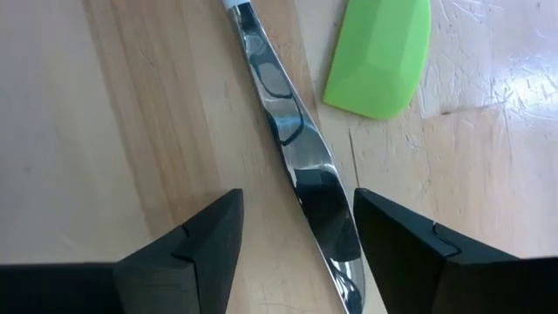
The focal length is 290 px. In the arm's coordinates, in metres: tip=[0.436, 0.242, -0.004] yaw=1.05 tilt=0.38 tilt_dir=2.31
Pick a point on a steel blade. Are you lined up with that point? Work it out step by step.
Steel blade: pixel (288, 131)
Going straight down, the gripper lands at: (306, 204)
Gap right in the image ≈ -0.007 m
Gap up in the image ≈ 0.028 m
Image right, in the arm's axes = (cos(yaw), sin(yaw)) = (cos(1.05), sin(1.05)) = (0.498, 0.867)
Image up, in the arm's axes = (-sin(yaw), cos(yaw)) = (-0.867, 0.498)
Move = gap right * image right + gap up * image up = -0.007 * (0.498, 0.867) + 0.028 * (-0.867, 0.498) = (-0.028, 0.008) m
Target = tip + move = (0.436, 0.242) + (-0.028, 0.008) = (0.408, 0.250) m
Distance to move = sqrt((-0.028)^2 + 0.008^2) = 0.029 m
Lined up (within 0.02 m)? 0.029 >= 0.02, so no
